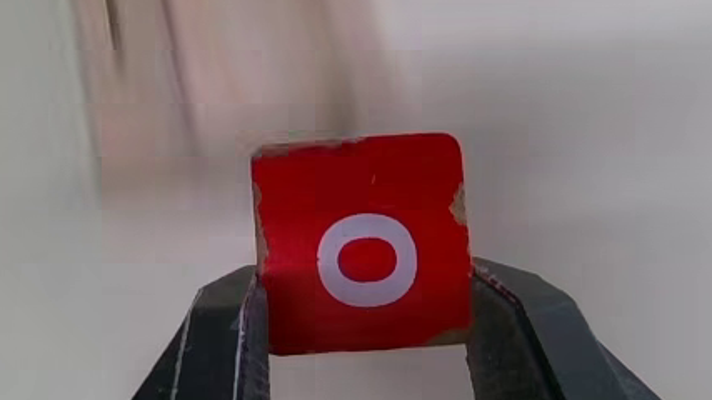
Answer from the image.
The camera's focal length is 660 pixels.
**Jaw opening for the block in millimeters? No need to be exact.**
30 millimetres

